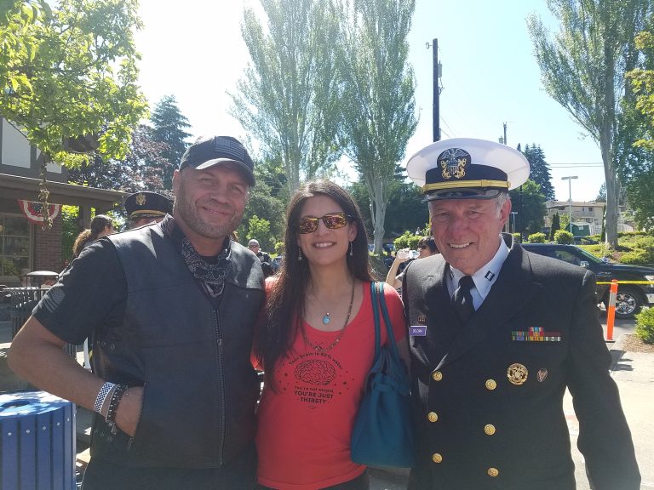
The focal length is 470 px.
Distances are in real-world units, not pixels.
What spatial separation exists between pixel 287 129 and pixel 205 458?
75.2ft

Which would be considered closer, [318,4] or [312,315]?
[312,315]

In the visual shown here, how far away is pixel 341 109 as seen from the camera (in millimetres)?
23922

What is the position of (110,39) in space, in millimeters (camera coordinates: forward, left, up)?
(5363, 2455, 2330)

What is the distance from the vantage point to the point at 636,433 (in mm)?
4348

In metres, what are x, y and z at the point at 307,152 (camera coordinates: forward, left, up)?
(24.31, 0.98, 4.74)

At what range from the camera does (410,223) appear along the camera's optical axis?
5247 centimetres

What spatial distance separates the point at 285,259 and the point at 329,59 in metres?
22.9

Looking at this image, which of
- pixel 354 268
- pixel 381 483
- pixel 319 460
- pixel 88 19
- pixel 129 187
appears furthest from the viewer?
pixel 129 187

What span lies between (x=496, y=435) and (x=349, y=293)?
0.95m

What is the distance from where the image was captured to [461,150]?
2.10m

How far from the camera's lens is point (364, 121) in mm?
24141

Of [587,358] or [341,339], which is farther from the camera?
[341,339]

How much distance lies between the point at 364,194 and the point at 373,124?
62.3 ft

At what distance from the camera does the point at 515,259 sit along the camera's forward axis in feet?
6.41

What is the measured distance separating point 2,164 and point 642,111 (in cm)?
1483

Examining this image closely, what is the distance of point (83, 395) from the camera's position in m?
1.72

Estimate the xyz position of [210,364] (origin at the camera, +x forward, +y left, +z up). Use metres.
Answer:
(1.90, 0.47, -0.48)

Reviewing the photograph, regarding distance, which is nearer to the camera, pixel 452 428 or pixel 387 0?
pixel 452 428

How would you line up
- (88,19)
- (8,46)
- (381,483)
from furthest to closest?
(88,19)
(8,46)
(381,483)

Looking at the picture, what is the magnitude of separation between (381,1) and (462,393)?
25017 mm

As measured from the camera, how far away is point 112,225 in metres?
5.65

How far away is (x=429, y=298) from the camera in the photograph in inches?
81.2
